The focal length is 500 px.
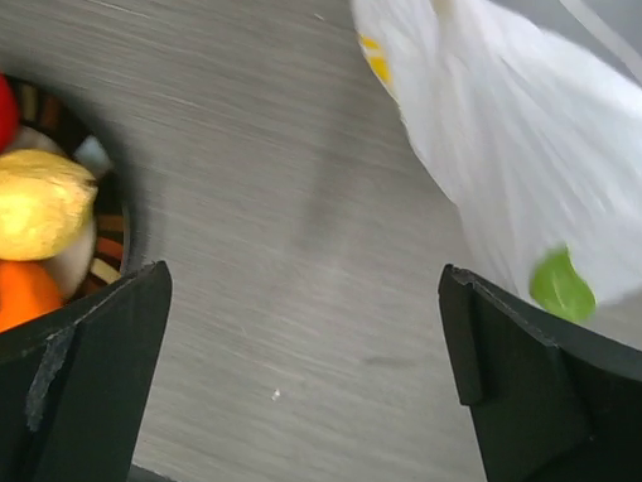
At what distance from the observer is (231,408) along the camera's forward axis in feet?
1.262

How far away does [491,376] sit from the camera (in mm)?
114

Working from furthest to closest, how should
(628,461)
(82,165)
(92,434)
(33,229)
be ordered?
1. (82,165)
2. (33,229)
3. (92,434)
4. (628,461)

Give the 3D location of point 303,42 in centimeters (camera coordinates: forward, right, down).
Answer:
(35.0, -1.3, -14.4)

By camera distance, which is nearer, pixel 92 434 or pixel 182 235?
pixel 92 434

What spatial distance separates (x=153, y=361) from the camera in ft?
0.454

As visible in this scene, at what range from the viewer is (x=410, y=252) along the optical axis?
362mm

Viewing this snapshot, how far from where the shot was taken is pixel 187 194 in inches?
14.52

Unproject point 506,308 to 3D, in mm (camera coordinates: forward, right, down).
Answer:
(108, 40, 15)

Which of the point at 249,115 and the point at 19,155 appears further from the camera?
the point at 249,115

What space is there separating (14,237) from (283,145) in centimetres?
18.5

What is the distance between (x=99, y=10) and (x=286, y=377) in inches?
12.23

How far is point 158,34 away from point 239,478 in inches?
13.57

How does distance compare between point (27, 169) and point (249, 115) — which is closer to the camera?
point (27, 169)

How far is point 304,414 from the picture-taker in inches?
15.00

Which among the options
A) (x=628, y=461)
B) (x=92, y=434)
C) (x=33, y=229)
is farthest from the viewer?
(x=33, y=229)

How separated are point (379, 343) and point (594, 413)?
0.302 metres

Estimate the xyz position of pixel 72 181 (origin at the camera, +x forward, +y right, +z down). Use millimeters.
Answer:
(312, -159, -38)

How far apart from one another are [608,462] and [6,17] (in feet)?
1.488

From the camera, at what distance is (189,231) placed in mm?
372

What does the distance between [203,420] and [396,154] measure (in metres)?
0.251

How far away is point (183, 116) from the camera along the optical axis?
1.190 feet

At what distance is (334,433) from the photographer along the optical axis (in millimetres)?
381
